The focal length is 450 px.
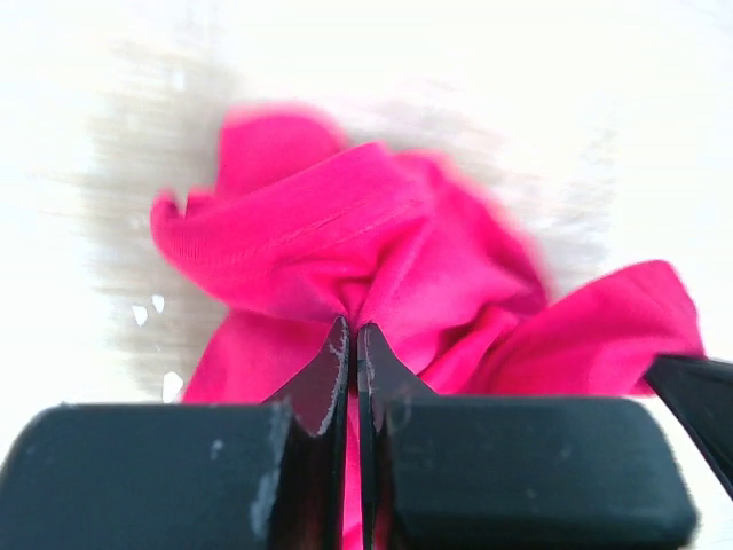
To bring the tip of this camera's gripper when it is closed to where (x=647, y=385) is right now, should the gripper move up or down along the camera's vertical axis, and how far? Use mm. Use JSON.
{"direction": "down", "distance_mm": 30}

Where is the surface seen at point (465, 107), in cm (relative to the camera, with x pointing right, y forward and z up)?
(6.2, 28.3, 10.8)

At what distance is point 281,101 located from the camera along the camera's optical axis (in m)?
0.24

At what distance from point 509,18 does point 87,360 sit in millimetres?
319

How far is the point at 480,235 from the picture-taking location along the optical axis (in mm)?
233

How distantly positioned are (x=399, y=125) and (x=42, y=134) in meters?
0.18

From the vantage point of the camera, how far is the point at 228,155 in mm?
213

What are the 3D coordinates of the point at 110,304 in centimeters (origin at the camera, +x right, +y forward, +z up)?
(-12.9, 22.5, -1.3)

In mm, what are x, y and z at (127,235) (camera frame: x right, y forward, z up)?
(-121, 225, 21)

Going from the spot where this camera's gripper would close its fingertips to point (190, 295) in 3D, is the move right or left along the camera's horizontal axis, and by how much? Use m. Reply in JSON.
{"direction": "left", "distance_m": 0.090}

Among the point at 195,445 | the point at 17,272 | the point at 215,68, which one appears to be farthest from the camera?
the point at 215,68

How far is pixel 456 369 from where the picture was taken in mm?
208

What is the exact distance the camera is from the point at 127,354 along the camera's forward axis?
0.23 meters

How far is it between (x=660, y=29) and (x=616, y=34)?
0.04 metres

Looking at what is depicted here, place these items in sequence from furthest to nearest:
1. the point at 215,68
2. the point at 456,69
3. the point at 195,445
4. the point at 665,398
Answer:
the point at 456,69
the point at 215,68
the point at 665,398
the point at 195,445

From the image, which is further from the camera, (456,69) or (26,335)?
(456,69)

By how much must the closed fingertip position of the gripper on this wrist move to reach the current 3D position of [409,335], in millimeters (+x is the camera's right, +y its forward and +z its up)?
(21, 38, -6)

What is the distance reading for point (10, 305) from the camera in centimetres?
21.1

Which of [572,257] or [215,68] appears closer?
[215,68]

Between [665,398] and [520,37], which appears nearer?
[665,398]

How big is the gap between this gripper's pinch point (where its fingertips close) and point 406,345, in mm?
44

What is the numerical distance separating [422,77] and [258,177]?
0.13 meters

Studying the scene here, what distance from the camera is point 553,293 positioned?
0.32 m

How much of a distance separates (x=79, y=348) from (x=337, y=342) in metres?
0.17

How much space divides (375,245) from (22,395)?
0.19m

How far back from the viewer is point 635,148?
33.3 centimetres

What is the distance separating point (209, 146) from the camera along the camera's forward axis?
0.769 feet
